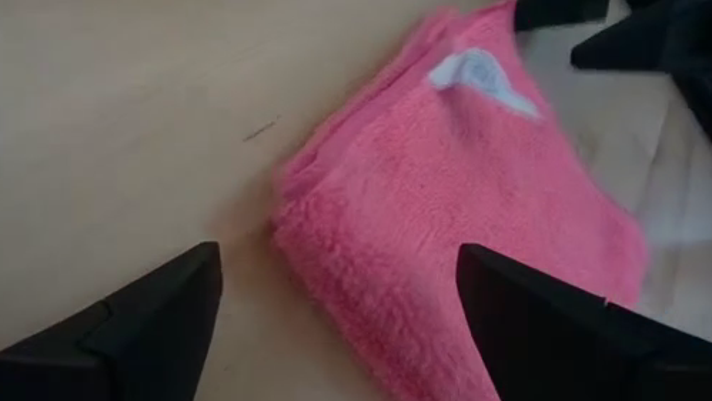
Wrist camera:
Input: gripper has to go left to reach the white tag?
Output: nope
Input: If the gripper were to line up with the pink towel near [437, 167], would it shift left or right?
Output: right
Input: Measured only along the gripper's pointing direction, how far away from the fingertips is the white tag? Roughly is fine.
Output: around 3 inches
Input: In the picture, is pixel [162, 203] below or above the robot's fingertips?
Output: above
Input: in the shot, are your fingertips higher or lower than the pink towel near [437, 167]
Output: lower
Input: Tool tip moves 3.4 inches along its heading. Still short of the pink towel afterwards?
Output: nope
